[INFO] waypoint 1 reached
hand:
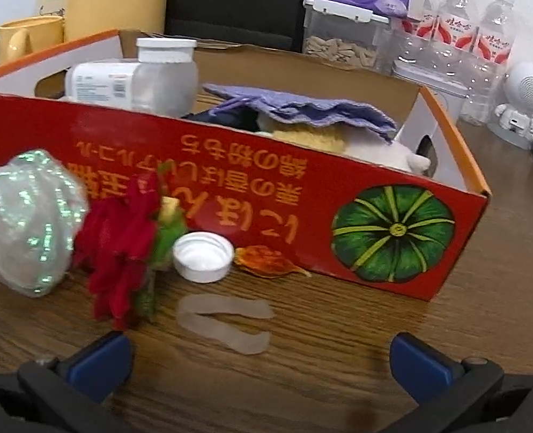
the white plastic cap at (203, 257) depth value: 19.2 cm
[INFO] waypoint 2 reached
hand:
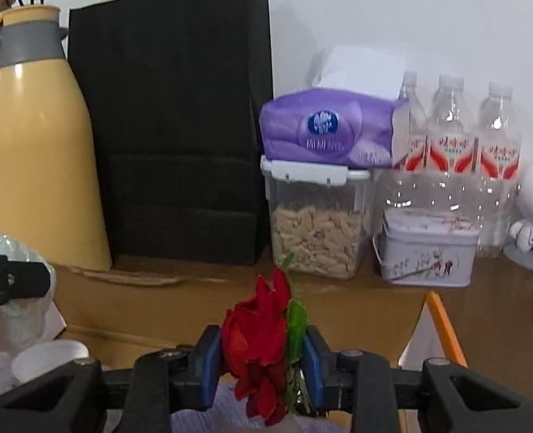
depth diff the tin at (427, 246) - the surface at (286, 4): -7.3 cm
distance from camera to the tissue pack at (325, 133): 37.0 cm
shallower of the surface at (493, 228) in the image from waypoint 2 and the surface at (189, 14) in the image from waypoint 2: the surface at (189, 14) in the image from waypoint 2
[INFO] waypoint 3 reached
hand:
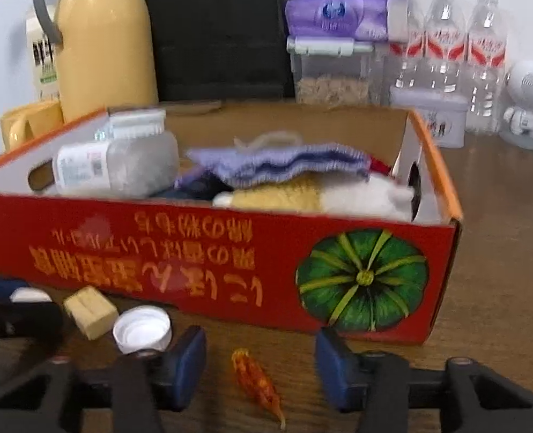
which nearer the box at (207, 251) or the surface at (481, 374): the surface at (481, 374)
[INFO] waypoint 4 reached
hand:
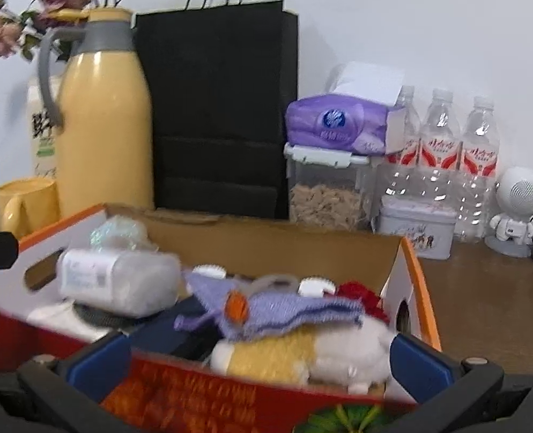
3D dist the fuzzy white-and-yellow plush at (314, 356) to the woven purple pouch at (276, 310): 3.9 cm
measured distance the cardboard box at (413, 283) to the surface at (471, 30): 46.6 cm
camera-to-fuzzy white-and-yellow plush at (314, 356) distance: 23.0 cm
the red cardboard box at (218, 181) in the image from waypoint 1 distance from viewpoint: 18.9 cm
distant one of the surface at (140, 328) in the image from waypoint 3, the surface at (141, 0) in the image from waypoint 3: the surface at (141, 0) in the image from waypoint 3
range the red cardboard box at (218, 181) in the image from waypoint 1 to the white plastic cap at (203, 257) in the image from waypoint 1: 3.7 cm
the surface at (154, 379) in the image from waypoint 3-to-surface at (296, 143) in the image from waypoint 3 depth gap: 16.6 cm
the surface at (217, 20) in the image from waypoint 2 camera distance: 37.9 cm
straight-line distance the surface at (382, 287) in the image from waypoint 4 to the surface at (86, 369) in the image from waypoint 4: 32.7 cm
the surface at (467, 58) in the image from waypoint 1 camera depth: 50.8 cm
